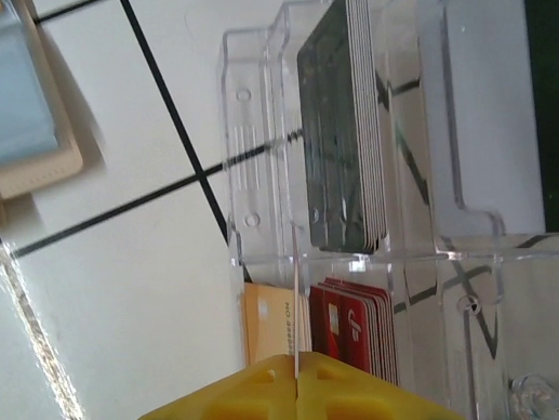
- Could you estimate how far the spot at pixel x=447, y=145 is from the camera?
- approx. 5.5in
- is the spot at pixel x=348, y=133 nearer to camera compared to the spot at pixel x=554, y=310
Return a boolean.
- true
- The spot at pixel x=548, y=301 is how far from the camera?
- approx. 8.5in
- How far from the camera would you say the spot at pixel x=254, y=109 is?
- approx. 8.3in
